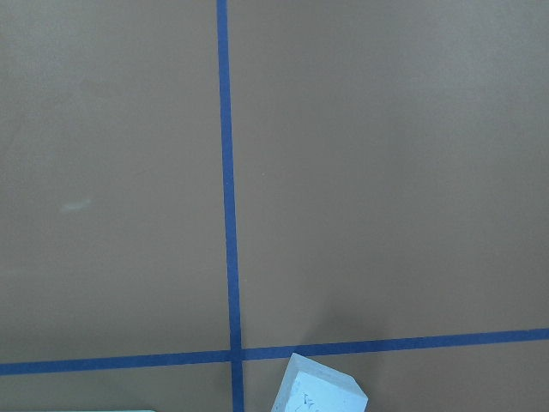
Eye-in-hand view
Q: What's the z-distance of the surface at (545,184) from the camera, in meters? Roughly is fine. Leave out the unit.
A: 0.39
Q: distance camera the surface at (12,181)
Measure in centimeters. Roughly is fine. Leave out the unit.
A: 37
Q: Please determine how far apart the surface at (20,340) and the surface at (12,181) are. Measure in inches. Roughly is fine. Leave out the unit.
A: 6
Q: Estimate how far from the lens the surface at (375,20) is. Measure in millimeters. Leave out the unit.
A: 398
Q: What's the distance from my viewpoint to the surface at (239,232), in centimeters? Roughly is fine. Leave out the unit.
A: 37
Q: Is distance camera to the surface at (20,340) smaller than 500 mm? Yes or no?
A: yes
